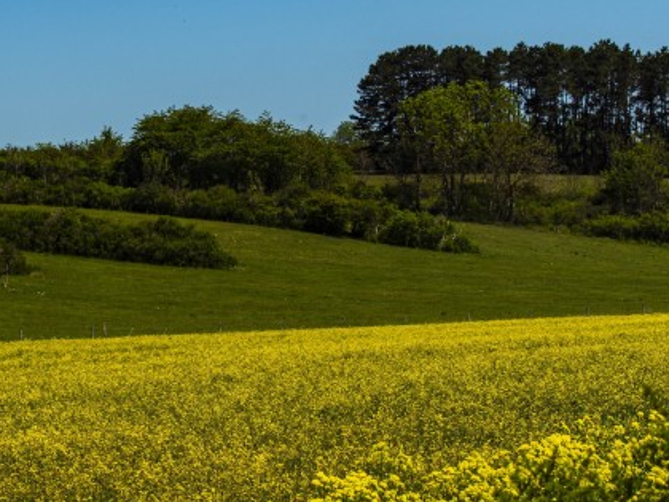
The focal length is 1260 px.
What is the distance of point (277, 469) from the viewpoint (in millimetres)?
22372

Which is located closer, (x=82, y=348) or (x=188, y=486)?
(x=188, y=486)

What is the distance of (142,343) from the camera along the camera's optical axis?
170 ft

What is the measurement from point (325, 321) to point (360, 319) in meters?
2.13

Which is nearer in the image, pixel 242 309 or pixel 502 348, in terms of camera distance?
pixel 502 348

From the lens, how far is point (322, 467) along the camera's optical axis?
2226 centimetres

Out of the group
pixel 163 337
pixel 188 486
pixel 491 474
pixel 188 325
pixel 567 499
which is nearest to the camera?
pixel 567 499

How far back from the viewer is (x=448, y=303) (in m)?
80.5

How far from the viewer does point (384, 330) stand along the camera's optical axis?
59.3m

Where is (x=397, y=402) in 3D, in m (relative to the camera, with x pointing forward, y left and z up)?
(30.26, -1.48, -3.61)

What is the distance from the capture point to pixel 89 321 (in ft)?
221

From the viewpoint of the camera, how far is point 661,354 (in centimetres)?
4105

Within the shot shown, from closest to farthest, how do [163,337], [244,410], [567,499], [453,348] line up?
[567,499], [244,410], [453,348], [163,337]

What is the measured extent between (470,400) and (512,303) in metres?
51.6

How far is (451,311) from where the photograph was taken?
76172 mm

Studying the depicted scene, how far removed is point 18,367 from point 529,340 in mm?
19828

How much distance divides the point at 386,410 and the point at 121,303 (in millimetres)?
48731

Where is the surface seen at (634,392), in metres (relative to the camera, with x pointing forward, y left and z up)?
(30.93, -7.13, -3.39)

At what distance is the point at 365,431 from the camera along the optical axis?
85.4 ft

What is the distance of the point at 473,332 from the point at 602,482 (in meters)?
46.3

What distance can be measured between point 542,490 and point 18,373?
102 feet

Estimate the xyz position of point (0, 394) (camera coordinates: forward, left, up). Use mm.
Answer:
(32852, 8865, -3823)
